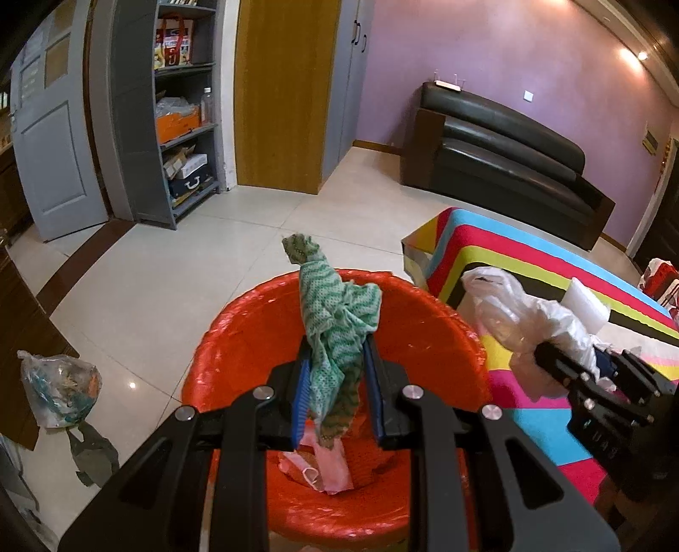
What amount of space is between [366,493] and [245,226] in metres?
1.085

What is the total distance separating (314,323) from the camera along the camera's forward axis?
110mm

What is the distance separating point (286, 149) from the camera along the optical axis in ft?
4.013

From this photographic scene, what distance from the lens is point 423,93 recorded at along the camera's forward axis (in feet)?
5.352

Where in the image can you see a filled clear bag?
(59,390)

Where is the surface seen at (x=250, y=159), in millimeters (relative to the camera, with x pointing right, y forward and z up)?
(-490, 1290, 665)

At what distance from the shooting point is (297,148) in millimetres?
1211

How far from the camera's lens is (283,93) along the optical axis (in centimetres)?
102.1

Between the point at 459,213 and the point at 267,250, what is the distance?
737 millimetres

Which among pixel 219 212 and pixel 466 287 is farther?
pixel 219 212

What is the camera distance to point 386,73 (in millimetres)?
1704

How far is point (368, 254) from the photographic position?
3.436 ft

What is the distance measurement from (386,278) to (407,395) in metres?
0.223

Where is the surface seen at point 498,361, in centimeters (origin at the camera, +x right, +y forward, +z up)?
(16.3, 22.4, -8.4)

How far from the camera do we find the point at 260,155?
1265 millimetres

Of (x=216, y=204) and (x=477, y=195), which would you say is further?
(x=477, y=195)

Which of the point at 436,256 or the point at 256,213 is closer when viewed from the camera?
the point at 436,256

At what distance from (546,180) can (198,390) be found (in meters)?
2.243
